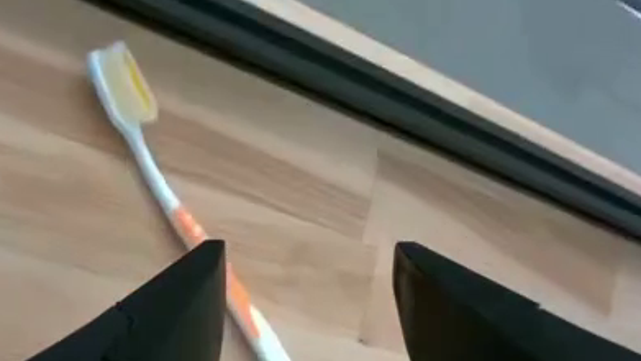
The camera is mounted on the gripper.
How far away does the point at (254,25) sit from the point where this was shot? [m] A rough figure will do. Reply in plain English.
Around 0.21 m.
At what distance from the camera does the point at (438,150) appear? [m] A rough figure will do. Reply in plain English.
0.27 m from the camera.
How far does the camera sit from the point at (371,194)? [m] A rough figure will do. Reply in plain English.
Around 0.25 m.
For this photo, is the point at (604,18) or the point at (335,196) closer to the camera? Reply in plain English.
The point at (335,196) is nearer.
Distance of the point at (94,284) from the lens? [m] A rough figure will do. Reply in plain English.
It's roughly 0.19 m from the lens.
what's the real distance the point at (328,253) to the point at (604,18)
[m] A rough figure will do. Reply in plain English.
It comes to 1.77 m.
